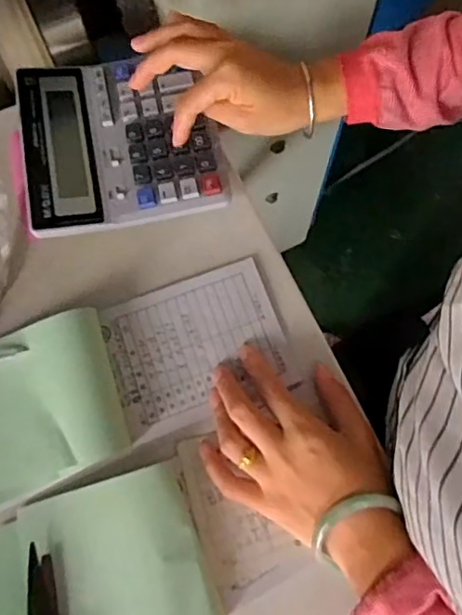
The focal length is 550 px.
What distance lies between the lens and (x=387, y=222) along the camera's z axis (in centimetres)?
136.9

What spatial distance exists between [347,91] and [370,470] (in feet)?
0.87

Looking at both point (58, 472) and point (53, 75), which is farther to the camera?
point (53, 75)

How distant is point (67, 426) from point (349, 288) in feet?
3.29

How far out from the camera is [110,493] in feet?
1.36

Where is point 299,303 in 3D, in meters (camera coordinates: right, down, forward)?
(0.057, -0.006, 0.464)

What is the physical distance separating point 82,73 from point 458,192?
1.18 m

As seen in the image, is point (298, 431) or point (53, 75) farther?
point (53, 75)

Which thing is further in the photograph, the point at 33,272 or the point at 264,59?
the point at 33,272

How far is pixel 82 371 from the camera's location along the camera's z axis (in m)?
0.42

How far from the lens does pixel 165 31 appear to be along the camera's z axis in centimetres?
39.3

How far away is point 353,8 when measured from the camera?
55.7cm

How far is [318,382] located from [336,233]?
3.120 ft

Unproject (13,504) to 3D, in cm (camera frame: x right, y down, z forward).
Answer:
(-15.5, 13.6, 42.7)

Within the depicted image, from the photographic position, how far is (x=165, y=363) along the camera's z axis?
44.8 cm

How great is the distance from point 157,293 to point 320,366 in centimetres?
14.2

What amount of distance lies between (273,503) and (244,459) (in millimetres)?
36

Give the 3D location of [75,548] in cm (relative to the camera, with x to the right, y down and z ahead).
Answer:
(-10.7, 16.1, 41.8)

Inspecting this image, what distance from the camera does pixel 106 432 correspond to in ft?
1.36

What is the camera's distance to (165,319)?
45.2 cm

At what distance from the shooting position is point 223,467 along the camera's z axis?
42.0 centimetres
